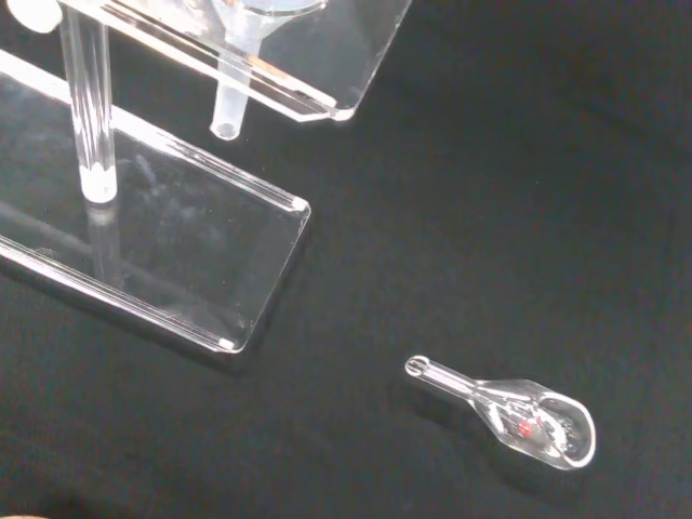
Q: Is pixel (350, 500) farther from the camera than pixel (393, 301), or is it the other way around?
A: Pixel (393, 301).
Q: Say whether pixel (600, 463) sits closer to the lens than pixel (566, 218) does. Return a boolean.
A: True
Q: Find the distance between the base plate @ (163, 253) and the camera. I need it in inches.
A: About 13.2 inches.
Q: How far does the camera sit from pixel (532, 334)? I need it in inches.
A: About 15.0 inches.
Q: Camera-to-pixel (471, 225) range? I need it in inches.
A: About 15.7 inches.
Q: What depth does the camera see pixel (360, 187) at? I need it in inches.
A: About 15.2 inches.
